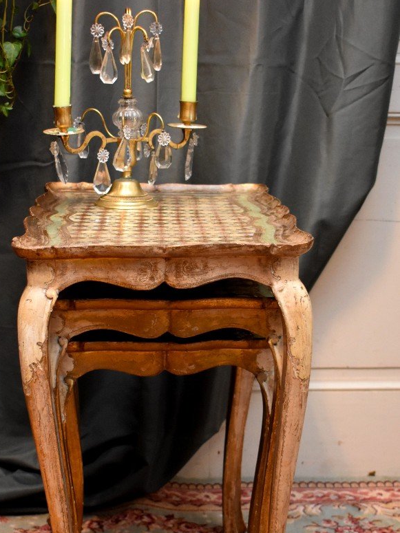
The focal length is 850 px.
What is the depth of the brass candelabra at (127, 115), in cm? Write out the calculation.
Endpoints: (125, 11), (124, 207)
Physical span ≈ 33.1 cm
Span in pixels = √((125 − 124)² + (207 − 11)²) = 196 px
Depth = focal length × physical span / span in pixels = 850 × 33.1 / 196 = 143.5 cm
